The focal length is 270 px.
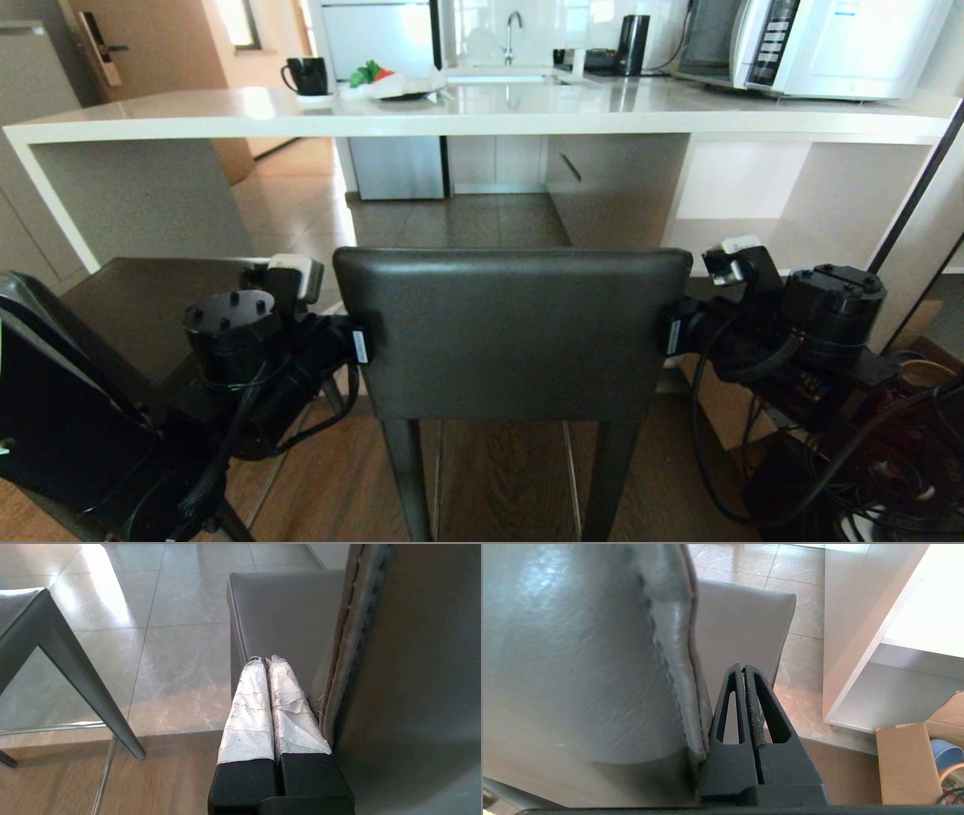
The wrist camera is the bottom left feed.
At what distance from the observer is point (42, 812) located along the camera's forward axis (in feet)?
2.45

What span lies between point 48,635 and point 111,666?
736 mm

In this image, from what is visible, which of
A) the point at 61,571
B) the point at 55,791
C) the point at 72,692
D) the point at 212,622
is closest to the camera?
the point at 55,791

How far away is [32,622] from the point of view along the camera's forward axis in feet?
1.27

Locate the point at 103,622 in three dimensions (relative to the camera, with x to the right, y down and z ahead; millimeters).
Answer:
(-676, -278, 1325)

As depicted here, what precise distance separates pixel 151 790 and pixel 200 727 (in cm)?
25.3

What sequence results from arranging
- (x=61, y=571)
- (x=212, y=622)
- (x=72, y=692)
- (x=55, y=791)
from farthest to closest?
(x=61, y=571) → (x=212, y=622) → (x=72, y=692) → (x=55, y=791)

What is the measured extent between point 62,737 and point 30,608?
25.80 inches

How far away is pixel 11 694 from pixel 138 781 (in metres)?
0.65

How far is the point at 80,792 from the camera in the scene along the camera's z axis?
0.78 metres

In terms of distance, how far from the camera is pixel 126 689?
40.99 inches

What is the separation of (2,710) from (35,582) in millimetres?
996

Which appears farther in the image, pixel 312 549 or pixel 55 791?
pixel 312 549

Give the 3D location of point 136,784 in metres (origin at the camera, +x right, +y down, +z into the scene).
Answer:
(-0.312, 0.315, 0.800)

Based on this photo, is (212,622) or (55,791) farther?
(212,622)

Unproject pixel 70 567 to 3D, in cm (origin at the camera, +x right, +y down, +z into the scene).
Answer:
(-108.2, -71.5, 171.4)

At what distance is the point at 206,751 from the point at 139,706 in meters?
0.32

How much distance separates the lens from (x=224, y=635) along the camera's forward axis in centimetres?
128.1

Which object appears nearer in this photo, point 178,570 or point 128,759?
point 128,759

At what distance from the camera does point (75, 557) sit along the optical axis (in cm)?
181.4

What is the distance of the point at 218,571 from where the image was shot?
67.28 inches

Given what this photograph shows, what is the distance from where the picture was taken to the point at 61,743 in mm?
879

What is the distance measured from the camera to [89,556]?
1.83 m
